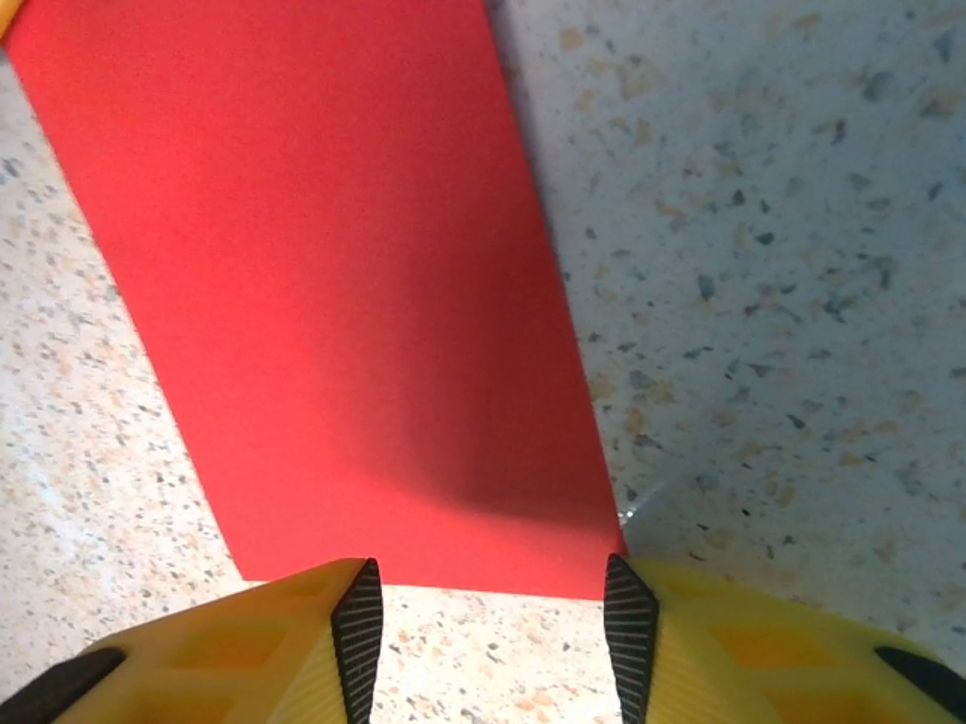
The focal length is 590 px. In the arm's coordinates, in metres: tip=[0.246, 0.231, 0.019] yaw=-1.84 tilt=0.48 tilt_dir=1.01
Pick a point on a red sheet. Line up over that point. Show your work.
Red sheet: at (299, 177)
Spot straight below the gripper: (524, 546)
Gap right in the picture ≈ -0.041 m
Gap up in the picture ≈ 0.062 m
Picture right, in the arm's axes = (cos(yaw), sin(yaw)) = (cos(-1.84), sin(-1.84)) = (-0.266, -0.964)
Picture up, in the arm's axes = (-sin(yaw), cos(yaw)) = (0.964, -0.266)
Move = gap right · picture right + gap up · picture up = -0.041 · (-0.266, -0.964) + 0.062 · (0.964, -0.266) = (0.071, 0.023) m
Target = tip + move = (0.246, 0.231) + (0.071, 0.023) = (0.317, 0.254) m
Length of the move = √(0.071² + 0.023²) = 0.075 m
Lined up before moving (within 0.02 m)? 0.075 ≥ 0.02, so no
